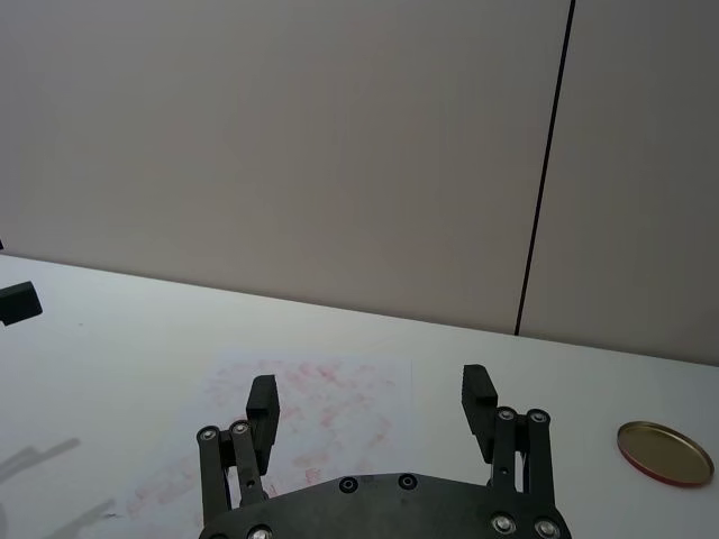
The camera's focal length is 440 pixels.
excess range of pixel [407, 305] relative to pixel [15, 371]	6 inches.
pixel [412, 405] depth estimate	16 inches.
pixel [107, 390] distance from lens	16 inches.
closer to camera (pixel [87, 403] vs pixel [399, 335])	Pixel [87, 403].
pixel [399, 335] → pixel [107, 390] length	12 inches.
distance from pixel [166, 519] to pixel [87, 403]	6 inches.
